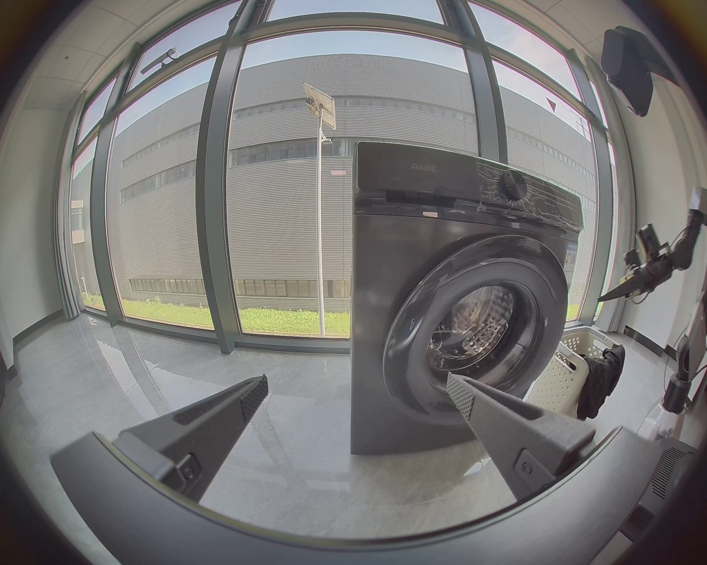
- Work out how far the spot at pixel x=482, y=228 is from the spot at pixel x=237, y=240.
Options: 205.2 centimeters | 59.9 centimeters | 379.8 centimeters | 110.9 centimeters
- 110.9 centimeters
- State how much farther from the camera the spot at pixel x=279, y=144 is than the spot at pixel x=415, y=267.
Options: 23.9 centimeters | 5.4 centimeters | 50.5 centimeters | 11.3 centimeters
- 50.5 centimeters
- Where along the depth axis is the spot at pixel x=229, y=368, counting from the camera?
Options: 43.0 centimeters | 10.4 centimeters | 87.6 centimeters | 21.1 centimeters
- 87.6 centimeters
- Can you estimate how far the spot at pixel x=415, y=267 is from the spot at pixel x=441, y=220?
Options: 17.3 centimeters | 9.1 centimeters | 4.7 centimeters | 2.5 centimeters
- 9.1 centimeters
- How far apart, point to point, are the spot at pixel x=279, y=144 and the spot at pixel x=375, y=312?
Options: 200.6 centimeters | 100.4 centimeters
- 100.4 centimeters
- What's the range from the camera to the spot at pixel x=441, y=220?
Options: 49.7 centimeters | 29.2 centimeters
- 29.2 centimeters
